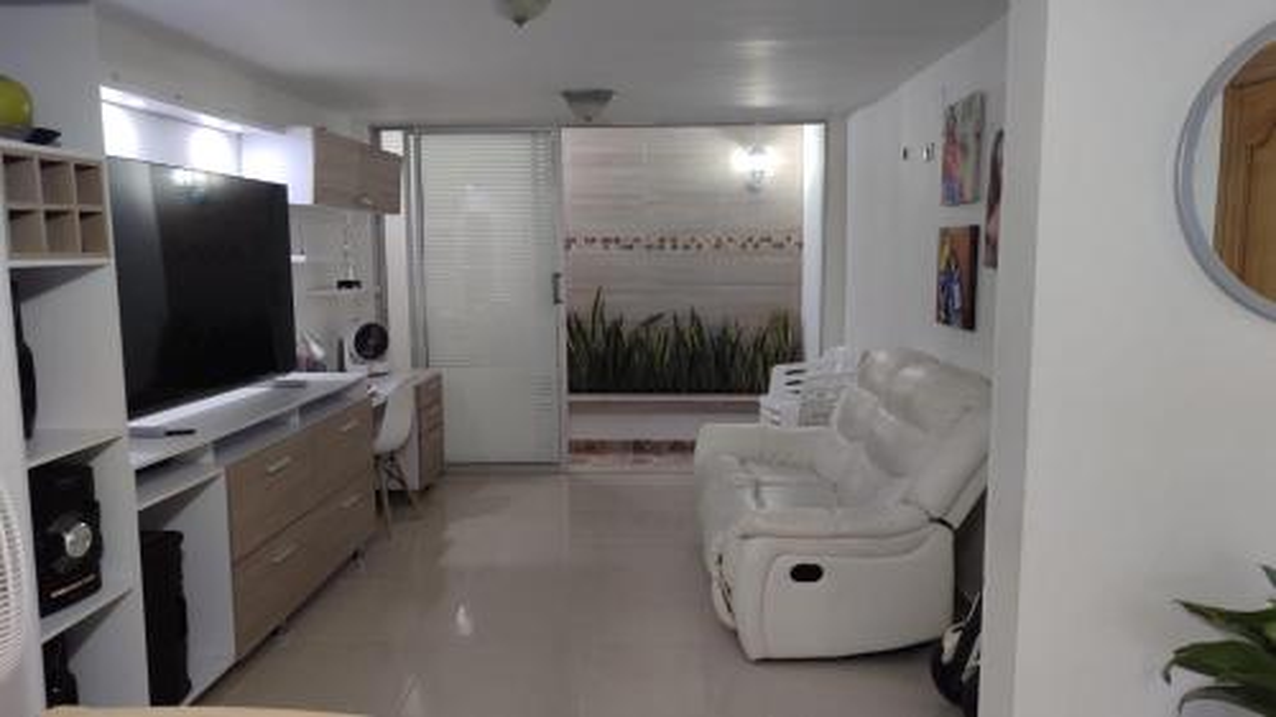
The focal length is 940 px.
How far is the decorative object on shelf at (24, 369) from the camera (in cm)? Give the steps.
Opposite edges: (17, 283), (32, 438)
True size ~ 37.7 cm
Size in the image = sqrt((32 - 17)**2 + (438 - 283)**2) = 156 px
Distance from the camera = focal length * true size / size in the image = 940 * 37.7 / 156 = 227.2 cm
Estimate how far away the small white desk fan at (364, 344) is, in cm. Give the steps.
Opposite edges: (369, 320), (369, 374)
True size ~ 28.6 cm
Size in the image = 374 - 320 = 54 px
Distance from the camera = focal length * true size / size in the image = 940 * 28.6 / 54 = 497.9 cm
